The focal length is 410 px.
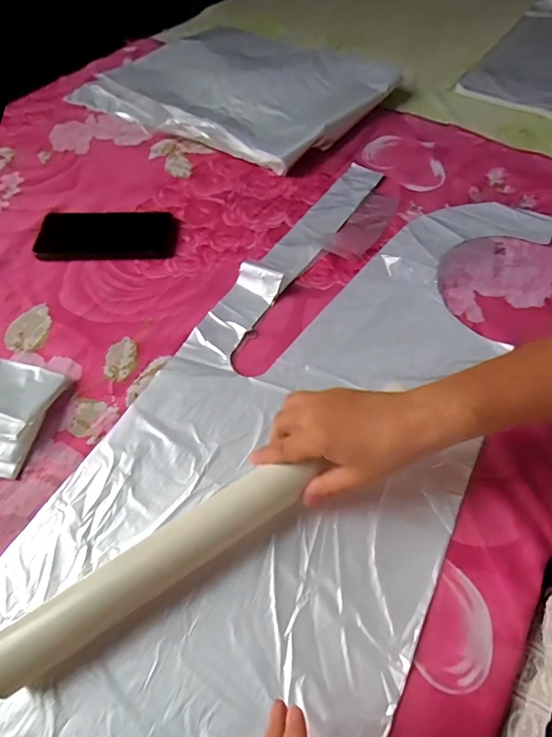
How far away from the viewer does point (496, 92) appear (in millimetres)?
685

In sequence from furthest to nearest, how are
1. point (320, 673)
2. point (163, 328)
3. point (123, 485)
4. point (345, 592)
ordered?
point (163, 328), point (123, 485), point (345, 592), point (320, 673)

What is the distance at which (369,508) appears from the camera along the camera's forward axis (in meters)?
0.341

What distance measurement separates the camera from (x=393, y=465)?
279 millimetres

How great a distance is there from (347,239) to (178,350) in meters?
0.246

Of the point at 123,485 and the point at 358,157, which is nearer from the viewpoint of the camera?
the point at 123,485

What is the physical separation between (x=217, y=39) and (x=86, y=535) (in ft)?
2.810

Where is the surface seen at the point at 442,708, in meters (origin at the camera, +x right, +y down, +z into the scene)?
(0.112, 0.229, 0.266)

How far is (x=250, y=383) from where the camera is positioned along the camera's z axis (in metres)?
0.408

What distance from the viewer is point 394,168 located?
1.967 ft

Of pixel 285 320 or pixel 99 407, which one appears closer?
pixel 99 407

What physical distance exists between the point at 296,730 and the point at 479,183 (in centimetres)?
64.0

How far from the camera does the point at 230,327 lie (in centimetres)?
44.3

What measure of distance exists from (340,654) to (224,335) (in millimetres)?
300

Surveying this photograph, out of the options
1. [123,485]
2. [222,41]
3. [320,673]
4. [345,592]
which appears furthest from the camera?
[222,41]

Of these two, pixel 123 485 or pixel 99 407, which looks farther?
pixel 99 407

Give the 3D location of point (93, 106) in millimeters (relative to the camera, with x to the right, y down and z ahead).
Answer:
(-292, -421, 684)

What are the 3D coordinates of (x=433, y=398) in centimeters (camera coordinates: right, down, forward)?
(11.2, 2.1, 28.8)

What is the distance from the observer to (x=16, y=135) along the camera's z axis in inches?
25.48

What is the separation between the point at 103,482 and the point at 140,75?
0.684 m

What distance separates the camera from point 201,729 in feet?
0.864

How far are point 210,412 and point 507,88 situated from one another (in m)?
0.736

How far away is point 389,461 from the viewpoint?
27.9cm
